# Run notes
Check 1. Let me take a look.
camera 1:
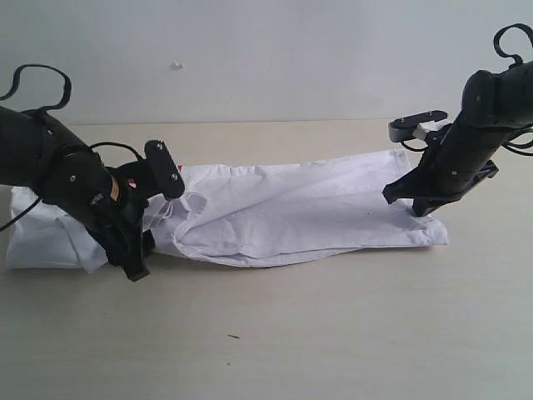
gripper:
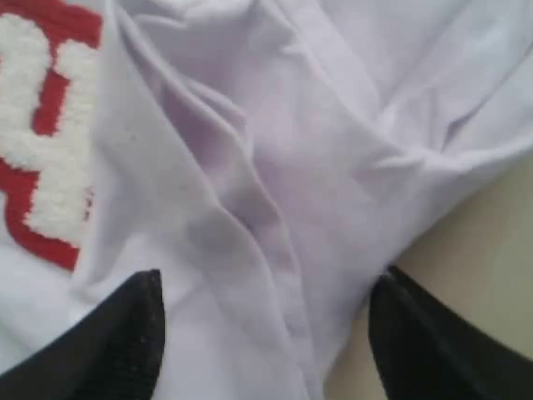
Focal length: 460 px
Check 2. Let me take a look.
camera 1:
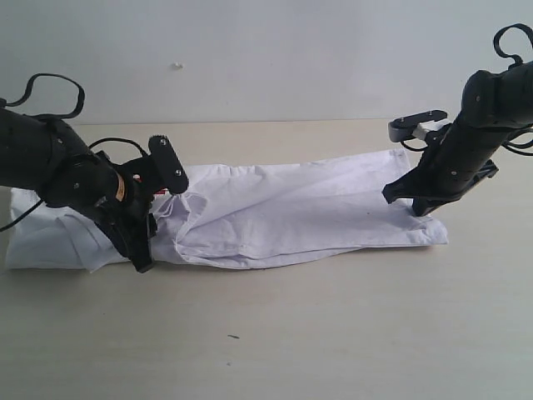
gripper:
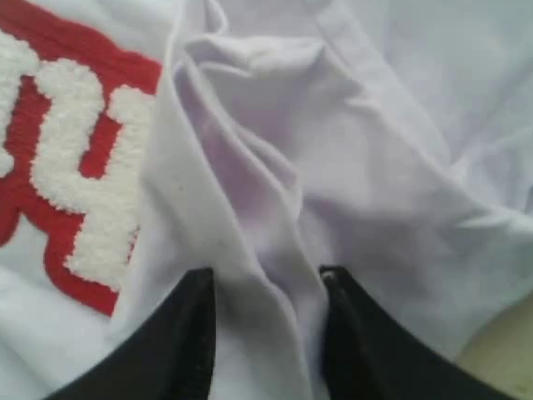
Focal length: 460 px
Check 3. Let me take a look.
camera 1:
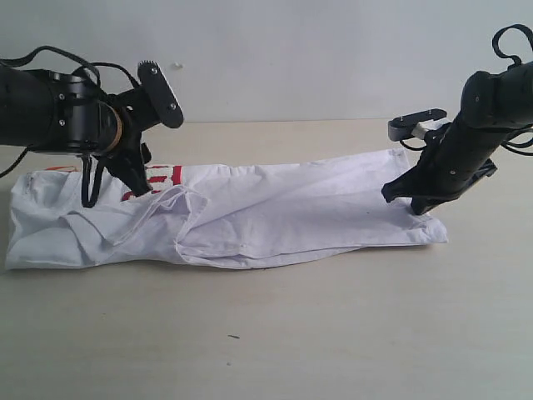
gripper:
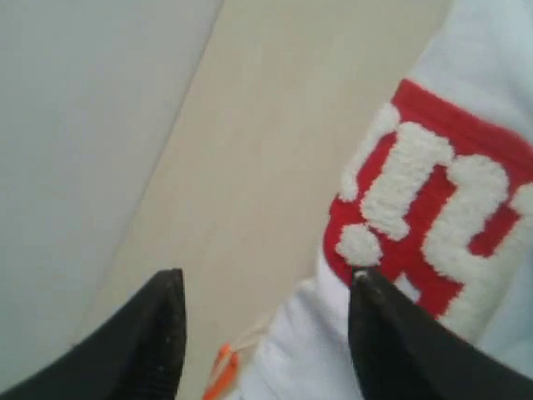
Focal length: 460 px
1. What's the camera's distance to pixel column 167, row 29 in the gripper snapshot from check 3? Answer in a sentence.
By my estimate, pixel column 167, row 29 in the gripper snapshot from check 3 is 0.340 meters from the camera.
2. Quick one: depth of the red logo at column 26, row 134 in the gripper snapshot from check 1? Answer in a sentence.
By my estimate, the red logo at column 26, row 134 in the gripper snapshot from check 1 is 0.149 meters from the camera.
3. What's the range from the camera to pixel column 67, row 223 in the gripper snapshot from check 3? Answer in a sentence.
Pixel column 67, row 223 in the gripper snapshot from check 3 lies at roughly 0.399 meters from the camera.
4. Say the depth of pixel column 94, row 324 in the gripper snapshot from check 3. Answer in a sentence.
By my estimate, pixel column 94, row 324 in the gripper snapshot from check 3 is 0.492 meters from the camera.
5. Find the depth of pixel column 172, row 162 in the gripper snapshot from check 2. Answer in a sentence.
The depth of pixel column 172, row 162 in the gripper snapshot from check 2 is 0.132 meters.
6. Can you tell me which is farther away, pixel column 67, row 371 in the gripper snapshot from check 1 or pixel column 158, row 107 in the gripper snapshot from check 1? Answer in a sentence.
Of pixel column 67, row 371 in the gripper snapshot from check 1 and pixel column 158, row 107 in the gripper snapshot from check 1, the camera is farther from pixel column 158, row 107 in the gripper snapshot from check 1.
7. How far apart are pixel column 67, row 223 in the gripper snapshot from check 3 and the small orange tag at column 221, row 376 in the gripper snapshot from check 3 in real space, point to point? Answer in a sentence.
The Euclidean distance from pixel column 67, row 223 in the gripper snapshot from check 3 to the small orange tag at column 221, row 376 in the gripper snapshot from check 3 measures 0.186 meters.
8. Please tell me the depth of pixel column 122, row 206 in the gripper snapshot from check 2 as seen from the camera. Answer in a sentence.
Pixel column 122, row 206 in the gripper snapshot from check 2 lies at roughly 0.146 meters from the camera.
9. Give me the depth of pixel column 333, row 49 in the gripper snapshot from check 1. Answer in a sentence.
Measured from the camera, pixel column 333, row 49 in the gripper snapshot from check 1 is 0.127 meters away.
